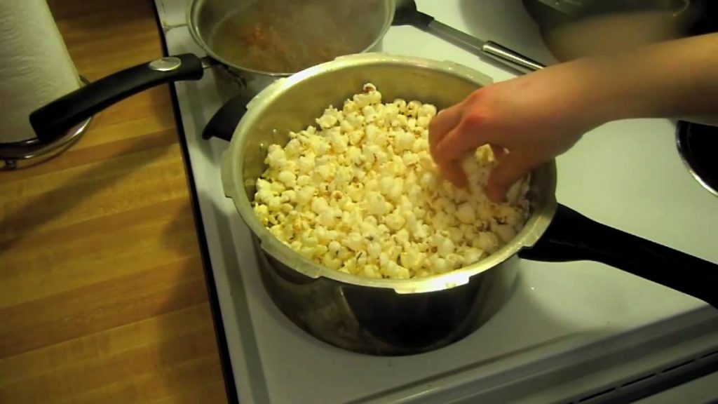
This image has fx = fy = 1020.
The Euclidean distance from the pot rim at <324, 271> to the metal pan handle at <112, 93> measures 25.6 cm.
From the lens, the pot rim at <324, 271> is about 68.4 cm away.
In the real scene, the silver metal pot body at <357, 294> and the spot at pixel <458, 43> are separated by 36.4 cm, point to point.
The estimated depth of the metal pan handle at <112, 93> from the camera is 81.7 cm.
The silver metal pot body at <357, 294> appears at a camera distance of 69.5 cm.
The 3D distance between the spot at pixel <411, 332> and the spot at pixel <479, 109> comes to 16.8 cm.
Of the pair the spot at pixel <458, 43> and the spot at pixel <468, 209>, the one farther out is the spot at pixel <458, 43>.
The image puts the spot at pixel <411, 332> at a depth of 73.0 cm.
